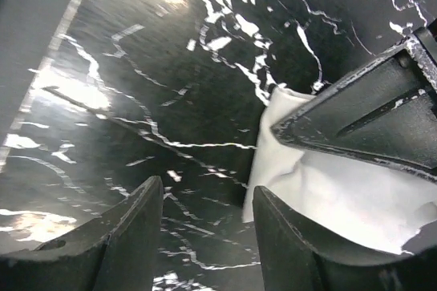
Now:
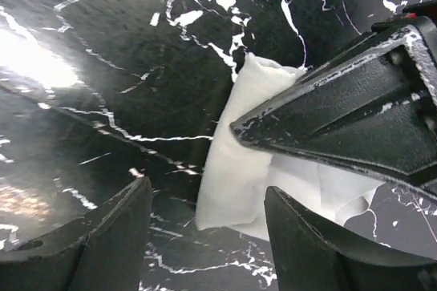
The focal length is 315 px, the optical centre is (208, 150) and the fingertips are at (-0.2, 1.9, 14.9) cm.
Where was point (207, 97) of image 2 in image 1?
[234, 109]
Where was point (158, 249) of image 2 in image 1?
[192, 245]
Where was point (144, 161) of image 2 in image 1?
[181, 164]
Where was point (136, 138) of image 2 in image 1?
[175, 144]
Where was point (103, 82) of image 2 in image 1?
[149, 96]
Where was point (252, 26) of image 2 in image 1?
[273, 48]
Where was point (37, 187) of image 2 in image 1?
[92, 185]
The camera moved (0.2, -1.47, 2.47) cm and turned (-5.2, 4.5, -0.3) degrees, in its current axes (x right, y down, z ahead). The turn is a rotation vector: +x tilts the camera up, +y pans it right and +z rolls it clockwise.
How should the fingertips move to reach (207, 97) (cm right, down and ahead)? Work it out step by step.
Match in image 1: (234, 109)
Lens distortion: small
With the camera's turn undone = (234, 109) rotated by (5.2, -4.5, 0.3) degrees = (210, 80)
Shift in y = 80 − 97 = -17 px
Pixels from centre = 80 − 150 = -70 px
Depth = (focal length × move down − pixels from centre × move ahead) ÷ shift = (315 × (-1.47) − (-70) × 2.47) ÷ (-17) = (-463.05 − (-172.9)) ÷ (-17) = -290.15 ÷ (-17) = 17.1 cm
Right of the camera = (x − centre x) × depth ÷ focal length = (207 − 208) × 17.1 ÷ 315 = -0.1 cm
Down from the camera = (y − centre y) × depth ÷ focal length = (97 − 150) × 17.1 ÷ 315 = -2.9 cm
From the fingertips = (right, down, depth) − fingertips = (-0.1, -2.9, 17.1) − (-0.2, 1.9, 14.9) = (0.1, -4.8, 2.2) cm
If I closed now, would that point be between the fingertips? no
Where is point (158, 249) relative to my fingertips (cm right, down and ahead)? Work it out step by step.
Match in image 1: (192, 245)
Lens distortion: small
With the camera's turn undone = (192, 245) rotated by (5.2, -4.5, 0.3) degrees = (167, 215)
Shift in y = 215 − 249 = -34 px
Pixels from centre = 215 − 150 = 65 px
Depth = (focal length × move down − pixels from centre × move ahead) ÷ shift = (315 × (-1.47) − 65 × 2.47) ÷ (-34) = (-463.05 − 160.55) ÷ (-34) = -623.6 ÷ (-34) = 18.3 cm
Right of the camera = (x − centre x) × depth ÷ focal length = (158 − 208) × 18.3 ÷ 315 = -2.9 cm
Down from the camera = (y − centre y) × depth ÷ focal length = (249 − 150) × 18.3 ÷ 315 = 5.8 cm
From the fingertips = (right, down, depth) − fingertips = (-2.9, 5.8, 18.3) − (-0.2, 1.9, 14.9) = (-2.7, 3.9, 3.4) cm
If I closed now, would that point be between the fingertips? no
